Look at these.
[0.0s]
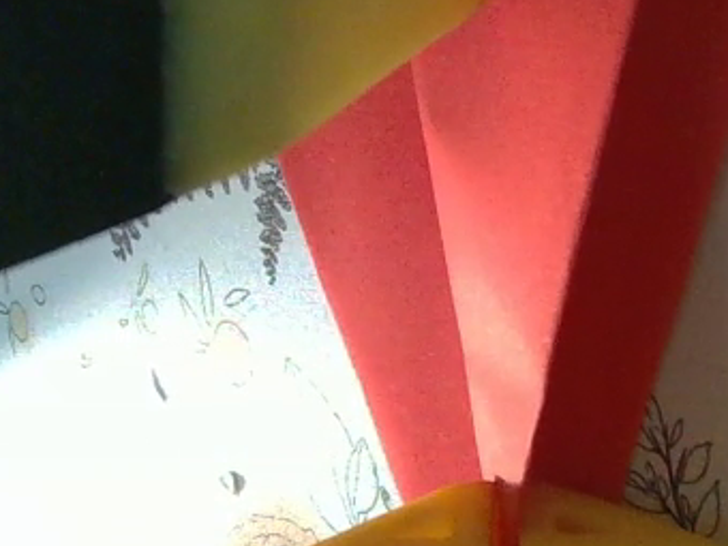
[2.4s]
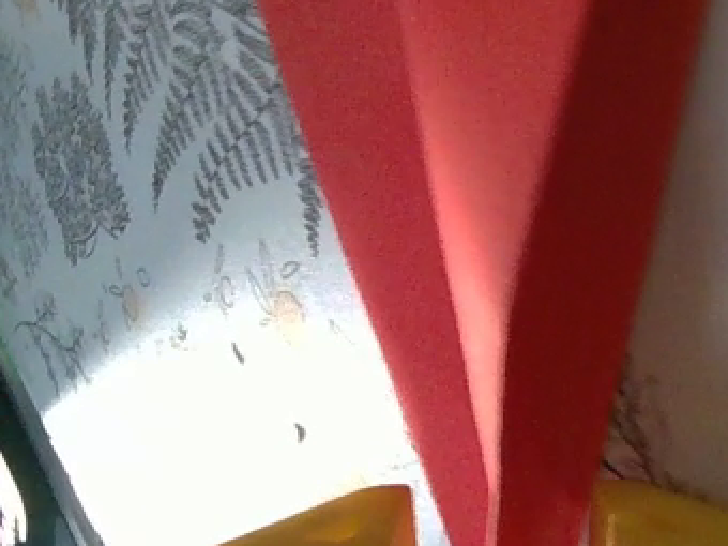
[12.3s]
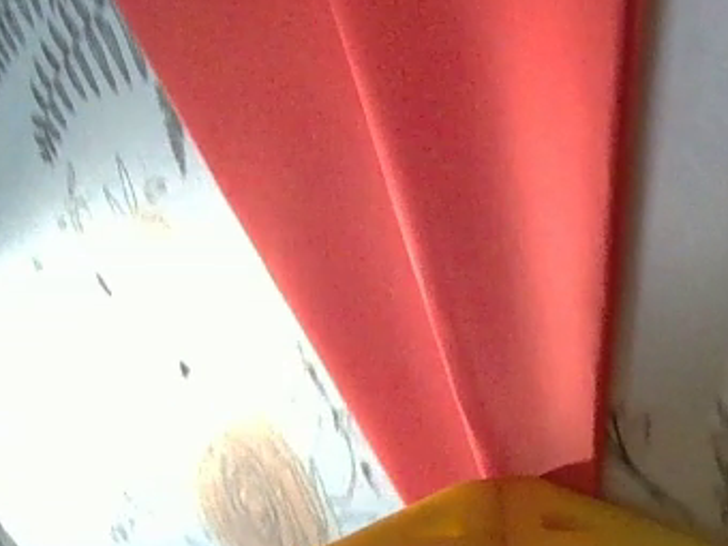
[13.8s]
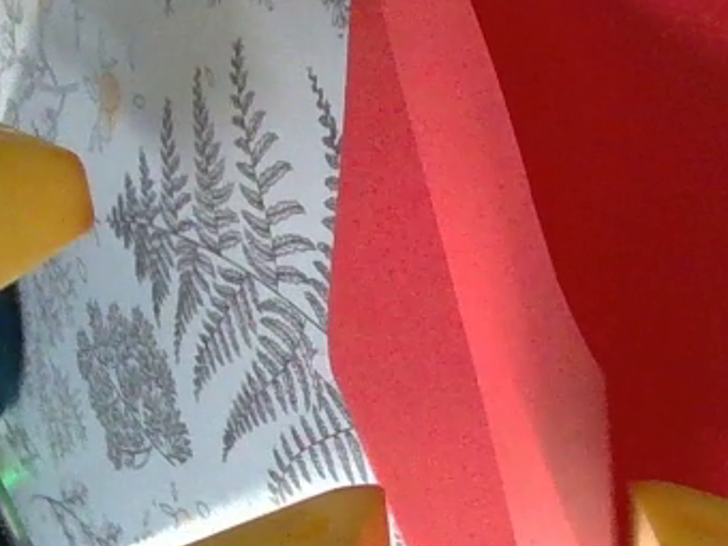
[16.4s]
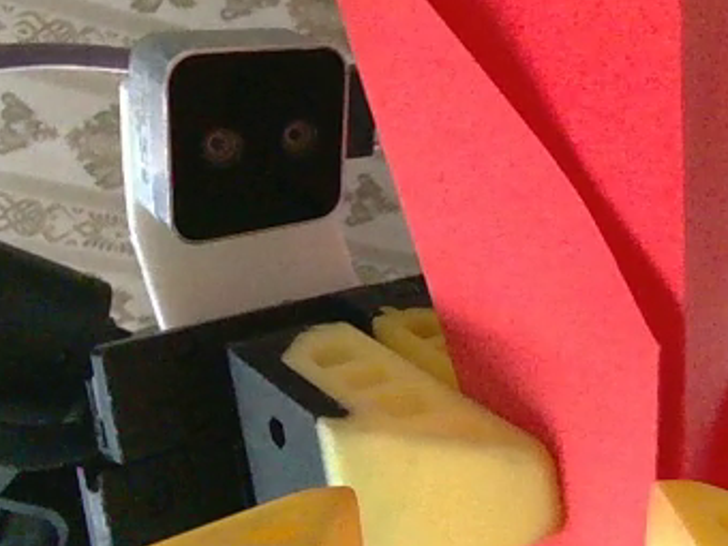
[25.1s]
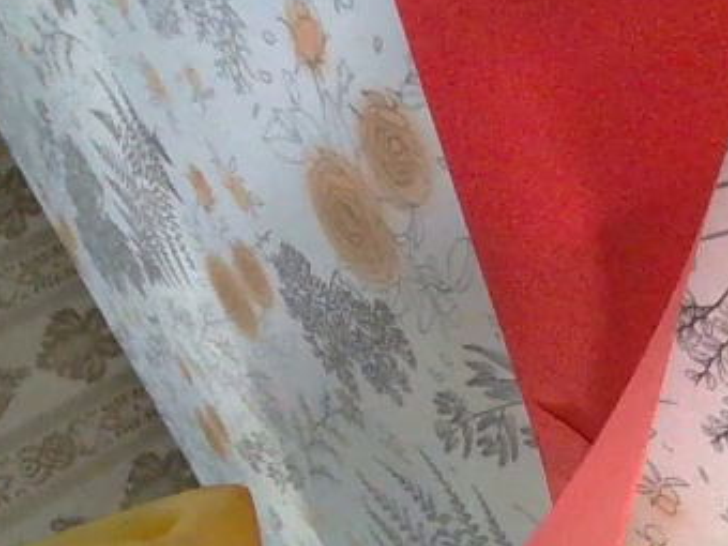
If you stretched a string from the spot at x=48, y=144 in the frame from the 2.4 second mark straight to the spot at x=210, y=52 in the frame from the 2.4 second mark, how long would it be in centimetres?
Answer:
roughly 11.4 cm
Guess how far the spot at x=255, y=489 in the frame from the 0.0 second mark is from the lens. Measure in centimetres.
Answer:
It's about 13.7 cm away.
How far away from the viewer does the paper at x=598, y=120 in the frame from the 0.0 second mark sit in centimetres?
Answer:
7.3 cm, roughly.
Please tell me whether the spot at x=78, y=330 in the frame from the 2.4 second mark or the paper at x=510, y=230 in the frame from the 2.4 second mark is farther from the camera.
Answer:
The spot at x=78, y=330 in the frame from the 2.4 second mark is further.
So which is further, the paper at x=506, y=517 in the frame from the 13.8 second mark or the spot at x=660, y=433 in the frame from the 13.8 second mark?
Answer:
The paper at x=506, y=517 in the frame from the 13.8 second mark is further away.
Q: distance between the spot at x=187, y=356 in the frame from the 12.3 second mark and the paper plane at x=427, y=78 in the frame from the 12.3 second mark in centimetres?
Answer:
That's roughly 8.0 cm.
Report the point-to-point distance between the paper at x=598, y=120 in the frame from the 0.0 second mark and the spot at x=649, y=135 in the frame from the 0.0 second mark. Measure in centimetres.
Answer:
roughly 0.5 cm
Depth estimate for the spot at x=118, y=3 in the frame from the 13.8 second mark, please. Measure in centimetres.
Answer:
Close to 23.6 cm.
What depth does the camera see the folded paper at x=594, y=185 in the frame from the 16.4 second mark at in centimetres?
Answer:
Roughly 12.3 cm.
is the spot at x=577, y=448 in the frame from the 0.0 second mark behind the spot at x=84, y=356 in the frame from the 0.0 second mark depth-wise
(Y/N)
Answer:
N
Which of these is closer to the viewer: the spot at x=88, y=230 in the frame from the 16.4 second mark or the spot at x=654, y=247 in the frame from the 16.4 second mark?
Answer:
The spot at x=654, y=247 in the frame from the 16.4 second mark, by the look of it.
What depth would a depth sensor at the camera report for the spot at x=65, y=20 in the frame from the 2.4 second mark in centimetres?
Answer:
The depth is 22.5 cm.
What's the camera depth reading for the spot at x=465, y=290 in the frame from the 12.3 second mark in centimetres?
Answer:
Roughly 8.3 cm from the viewpoint.
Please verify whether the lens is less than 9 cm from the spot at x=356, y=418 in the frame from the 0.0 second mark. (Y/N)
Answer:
N
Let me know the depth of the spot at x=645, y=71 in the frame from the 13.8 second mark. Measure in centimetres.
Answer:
It's about 10.5 cm away.
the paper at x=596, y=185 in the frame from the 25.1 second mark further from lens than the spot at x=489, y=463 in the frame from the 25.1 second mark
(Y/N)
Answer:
N
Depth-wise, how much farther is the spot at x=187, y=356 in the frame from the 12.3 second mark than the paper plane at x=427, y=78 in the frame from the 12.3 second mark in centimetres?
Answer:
6.5 cm more distance.
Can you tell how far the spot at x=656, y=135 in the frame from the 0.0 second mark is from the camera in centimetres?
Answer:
The camera is 7.2 cm from the spot at x=656, y=135 in the frame from the 0.0 second mark.
